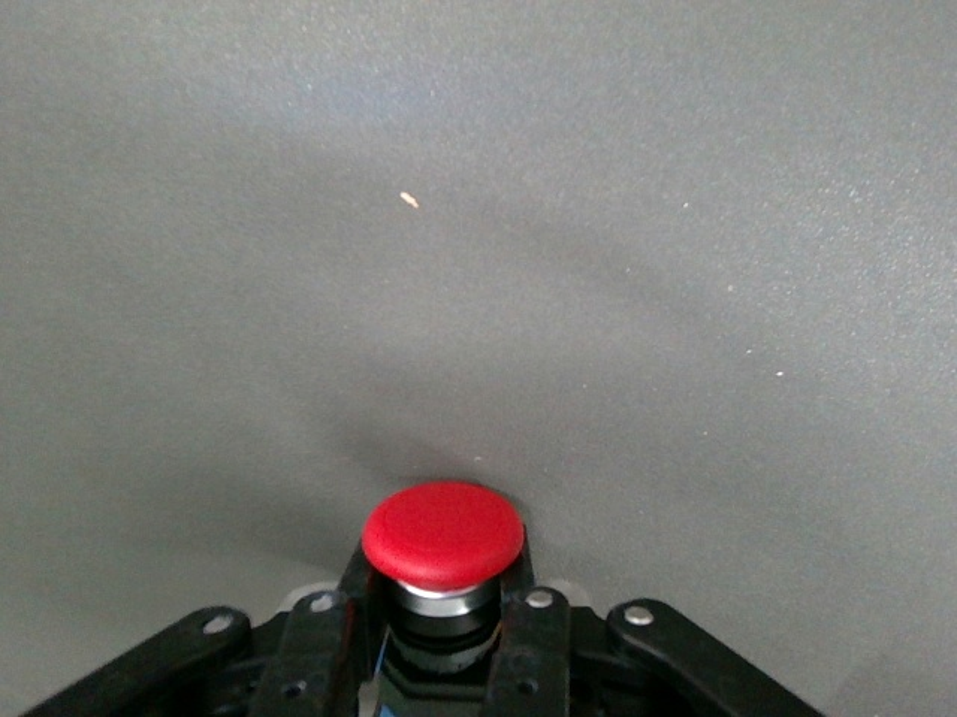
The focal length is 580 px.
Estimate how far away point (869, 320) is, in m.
0.14
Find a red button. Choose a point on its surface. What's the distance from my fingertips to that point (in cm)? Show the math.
Where the fingertips would meet: at (446, 583), depth ≈ 16.4 cm
Red button: at (443, 534), depth ≈ 13.1 cm
Forward = object depth - fingertip depth = 13.1 - 16.4 = -3.3 cm
Right of the fingertips ≈ 0.1 cm
Down from the fingertips ≈ -2.4 cm
Straight-line distance = sqrt(forward^2 + right^2 + down^2) = sqrt((-3.3)^2 + 0.1^2 + (-2.4)^2) = 4.1 cm
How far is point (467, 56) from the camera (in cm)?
13.2
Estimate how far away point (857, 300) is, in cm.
14.2
